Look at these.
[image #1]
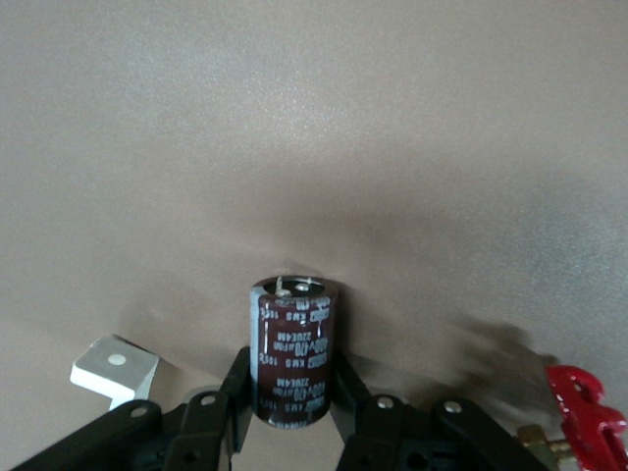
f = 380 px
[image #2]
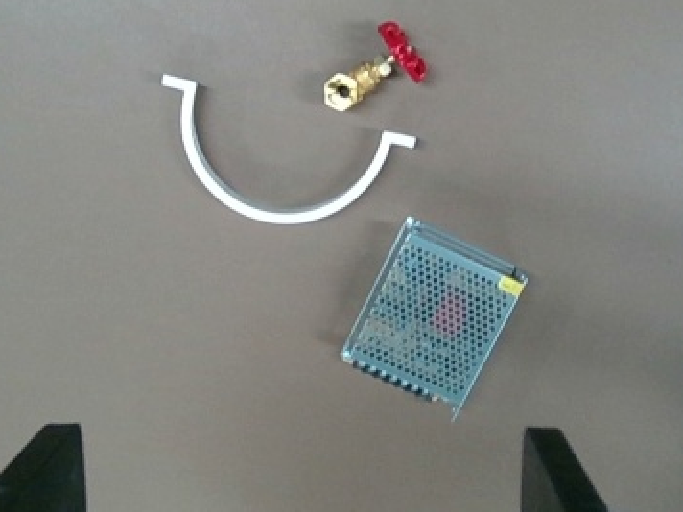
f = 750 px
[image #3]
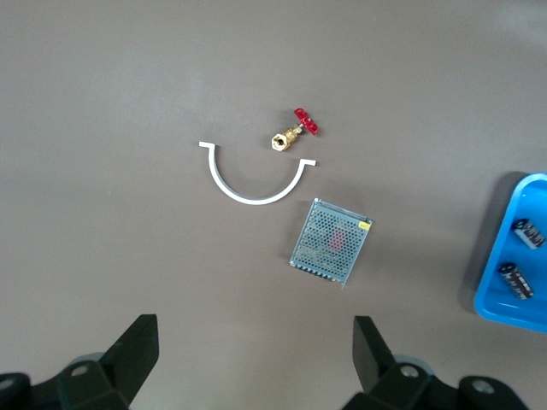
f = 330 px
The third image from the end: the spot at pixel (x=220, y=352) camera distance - 15.7 cm
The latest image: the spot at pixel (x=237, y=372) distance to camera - 65.3 cm
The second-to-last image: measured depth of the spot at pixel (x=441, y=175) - 59.1 cm
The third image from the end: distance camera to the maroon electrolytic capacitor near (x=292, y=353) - 12.4 cm
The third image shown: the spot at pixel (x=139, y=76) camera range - 56.2 cm
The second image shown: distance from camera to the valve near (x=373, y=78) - 54.5 cm
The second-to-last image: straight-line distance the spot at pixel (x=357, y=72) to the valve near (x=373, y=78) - 1.2 cm
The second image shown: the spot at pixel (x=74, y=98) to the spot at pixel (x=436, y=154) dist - 29.0 cm
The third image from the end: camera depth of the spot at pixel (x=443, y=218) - 13.7 cm
